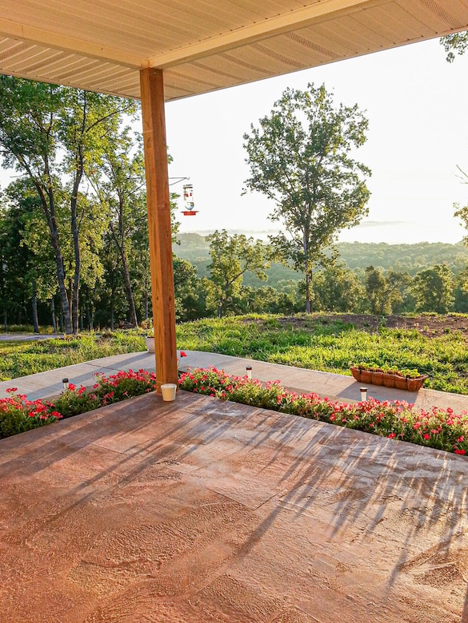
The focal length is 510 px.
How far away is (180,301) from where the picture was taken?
22.1 meters

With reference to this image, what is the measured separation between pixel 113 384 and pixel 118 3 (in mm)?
3129

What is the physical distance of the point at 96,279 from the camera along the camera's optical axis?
63.6 ft

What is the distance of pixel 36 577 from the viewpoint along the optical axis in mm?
2120

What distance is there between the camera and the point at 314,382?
569 centimetres

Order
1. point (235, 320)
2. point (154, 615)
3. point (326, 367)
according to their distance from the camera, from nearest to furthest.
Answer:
1. point (154, 615)
2. point (326, 367)
3. point (235, 320)

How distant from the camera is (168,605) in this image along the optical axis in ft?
6.31

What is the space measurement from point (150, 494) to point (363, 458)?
135 centimetres

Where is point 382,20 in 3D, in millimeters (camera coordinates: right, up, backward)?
(917, 1797, -3144)

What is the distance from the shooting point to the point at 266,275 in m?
18.0

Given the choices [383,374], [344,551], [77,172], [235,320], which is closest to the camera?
[344,551]

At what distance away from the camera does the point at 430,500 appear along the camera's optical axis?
2650 mm

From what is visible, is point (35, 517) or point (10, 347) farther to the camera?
point (10, 347)

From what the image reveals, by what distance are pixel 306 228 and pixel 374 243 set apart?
6.70 meters

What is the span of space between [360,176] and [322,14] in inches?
494

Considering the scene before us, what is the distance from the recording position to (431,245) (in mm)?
21410

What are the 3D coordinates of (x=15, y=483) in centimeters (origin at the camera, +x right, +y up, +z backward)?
(-129, -102, -298)

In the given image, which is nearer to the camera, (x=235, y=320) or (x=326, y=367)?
(x=326, y=367)

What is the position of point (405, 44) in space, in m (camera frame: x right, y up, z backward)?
(1.16, 1.82, -3.46)

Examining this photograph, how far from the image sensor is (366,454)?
128 inches

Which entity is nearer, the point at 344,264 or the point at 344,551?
the point at 344,551

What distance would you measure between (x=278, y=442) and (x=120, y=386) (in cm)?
189

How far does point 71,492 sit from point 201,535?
0.90 m
